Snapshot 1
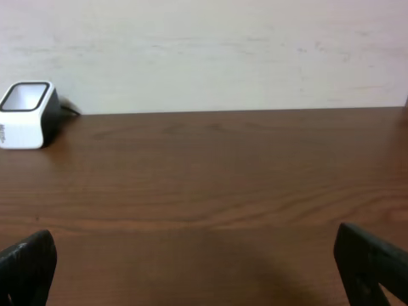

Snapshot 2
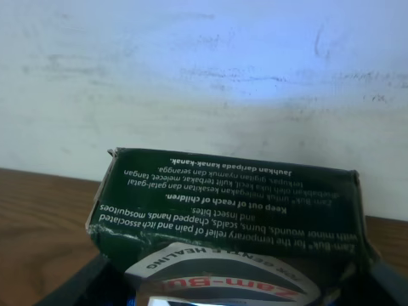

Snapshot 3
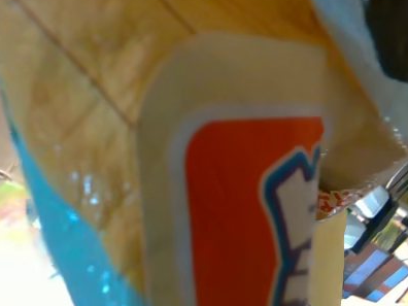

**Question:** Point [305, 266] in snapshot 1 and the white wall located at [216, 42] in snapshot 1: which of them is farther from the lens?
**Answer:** The white wall located at [216, 42] in snapshot 1.

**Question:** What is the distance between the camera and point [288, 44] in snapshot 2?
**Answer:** 17.3 centimeters.

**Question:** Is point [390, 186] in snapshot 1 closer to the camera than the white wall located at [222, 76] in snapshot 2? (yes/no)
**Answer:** No.

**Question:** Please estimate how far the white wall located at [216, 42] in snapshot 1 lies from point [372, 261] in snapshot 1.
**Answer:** 51.6 centimeters.

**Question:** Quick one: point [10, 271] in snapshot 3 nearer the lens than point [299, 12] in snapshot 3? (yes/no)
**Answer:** No.

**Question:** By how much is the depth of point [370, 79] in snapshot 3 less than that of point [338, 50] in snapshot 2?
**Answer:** 9.1 centimeters.

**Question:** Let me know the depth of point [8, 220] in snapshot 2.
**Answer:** 31.5 centimeters.

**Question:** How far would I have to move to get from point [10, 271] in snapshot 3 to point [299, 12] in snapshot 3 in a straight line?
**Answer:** 108.4 centimeters.

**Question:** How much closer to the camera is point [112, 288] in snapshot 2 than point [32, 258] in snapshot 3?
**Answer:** 88.4 centimeters.

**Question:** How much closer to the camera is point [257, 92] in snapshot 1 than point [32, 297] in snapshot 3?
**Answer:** 40.8 centimeters.

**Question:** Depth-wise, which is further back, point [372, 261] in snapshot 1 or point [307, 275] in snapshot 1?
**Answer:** Point [307, 275] in snapshot 1.

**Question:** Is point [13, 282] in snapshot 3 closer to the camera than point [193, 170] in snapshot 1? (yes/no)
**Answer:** No.

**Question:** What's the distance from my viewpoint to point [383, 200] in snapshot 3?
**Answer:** 59.2 centimeters.

